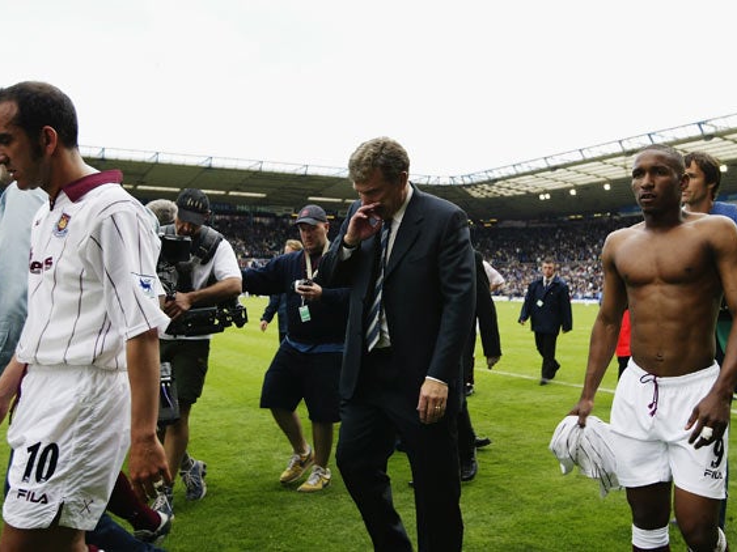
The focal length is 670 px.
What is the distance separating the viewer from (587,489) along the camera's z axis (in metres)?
5.25

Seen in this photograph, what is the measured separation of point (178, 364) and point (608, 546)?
313 centimetres

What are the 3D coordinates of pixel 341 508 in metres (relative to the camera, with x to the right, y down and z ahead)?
(-0.20, 1.69, 4.88)

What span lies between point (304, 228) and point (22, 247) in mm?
2667

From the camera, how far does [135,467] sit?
2089mm

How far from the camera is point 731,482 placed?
5.40 meters

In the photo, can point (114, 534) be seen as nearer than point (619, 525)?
Yes

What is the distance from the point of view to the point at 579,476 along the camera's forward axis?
5.60 meters

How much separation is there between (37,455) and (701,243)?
111 inches

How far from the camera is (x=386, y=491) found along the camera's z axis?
11.0ft

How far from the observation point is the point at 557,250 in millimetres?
64113

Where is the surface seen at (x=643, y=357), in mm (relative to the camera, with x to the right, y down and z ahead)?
(1290, 384, 3118)

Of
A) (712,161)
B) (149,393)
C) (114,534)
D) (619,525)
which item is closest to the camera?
(149,393)

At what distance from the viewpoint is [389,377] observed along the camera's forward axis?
3222 mm

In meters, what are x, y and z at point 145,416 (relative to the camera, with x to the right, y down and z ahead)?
(-0.70, 0.44, 2.12)

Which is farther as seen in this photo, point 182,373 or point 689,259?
point 182,373

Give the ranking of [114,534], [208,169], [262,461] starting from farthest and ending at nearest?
[208,169] → [262,461] → [114,534]

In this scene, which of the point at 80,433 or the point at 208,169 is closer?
the point at 80,433

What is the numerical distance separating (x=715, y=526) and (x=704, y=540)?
76 mm

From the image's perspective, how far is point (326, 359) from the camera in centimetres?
530

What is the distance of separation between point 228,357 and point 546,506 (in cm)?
1016

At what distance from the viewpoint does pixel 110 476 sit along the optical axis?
91.8 inches

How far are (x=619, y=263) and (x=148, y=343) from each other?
2301 mm
